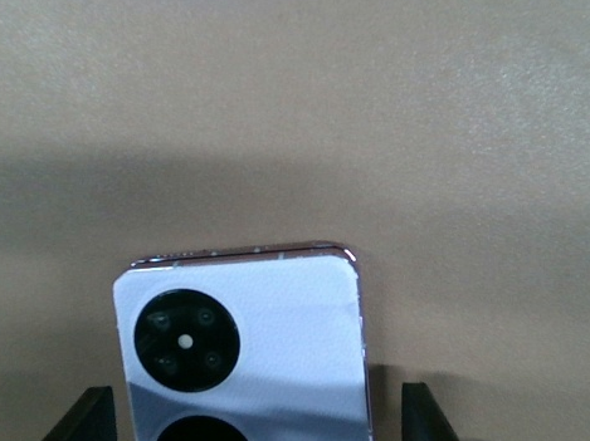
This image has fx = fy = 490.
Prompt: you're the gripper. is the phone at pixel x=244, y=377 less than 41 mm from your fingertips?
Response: yep

